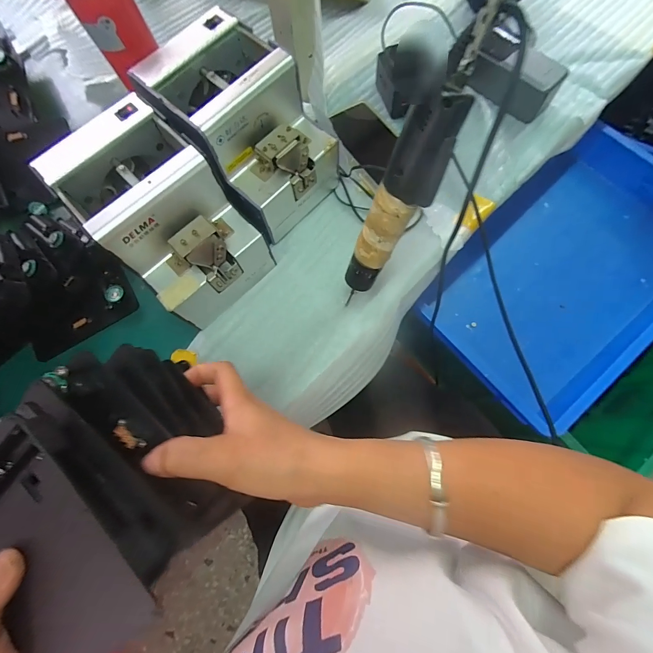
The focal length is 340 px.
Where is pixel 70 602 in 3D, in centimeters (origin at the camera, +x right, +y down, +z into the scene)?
(-17.3, 18.6, 22.7)

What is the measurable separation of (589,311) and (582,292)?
3.8cm

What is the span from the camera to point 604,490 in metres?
0.21

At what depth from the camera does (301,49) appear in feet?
1.33

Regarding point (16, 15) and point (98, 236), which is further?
point (16, 15)

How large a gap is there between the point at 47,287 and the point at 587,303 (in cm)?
85.2

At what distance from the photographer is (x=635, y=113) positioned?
38.20 inches

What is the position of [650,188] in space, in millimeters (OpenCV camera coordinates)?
(637, -272, 660)

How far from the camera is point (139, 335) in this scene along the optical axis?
430 mm

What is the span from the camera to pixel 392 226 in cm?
29.6

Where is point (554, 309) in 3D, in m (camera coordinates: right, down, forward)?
(0.437, -0.032, 0.644)

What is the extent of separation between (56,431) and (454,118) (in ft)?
1.04

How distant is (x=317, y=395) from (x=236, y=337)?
4.66 inches

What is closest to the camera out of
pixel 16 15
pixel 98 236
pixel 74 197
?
pixel 98 236

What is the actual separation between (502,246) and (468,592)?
629mm

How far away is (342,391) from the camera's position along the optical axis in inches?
16.26

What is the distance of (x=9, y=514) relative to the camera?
0.666 feet

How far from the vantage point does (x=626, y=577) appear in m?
0.17

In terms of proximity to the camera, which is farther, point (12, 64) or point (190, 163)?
point (12, 64)

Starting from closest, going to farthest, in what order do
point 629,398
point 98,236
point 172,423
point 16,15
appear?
point 172,423 < point 98,236 < point 16,15 < point 629,398

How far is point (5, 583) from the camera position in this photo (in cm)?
18.5

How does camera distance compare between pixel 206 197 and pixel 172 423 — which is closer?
pixel 172 423

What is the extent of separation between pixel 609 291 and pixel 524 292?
5.92 inches
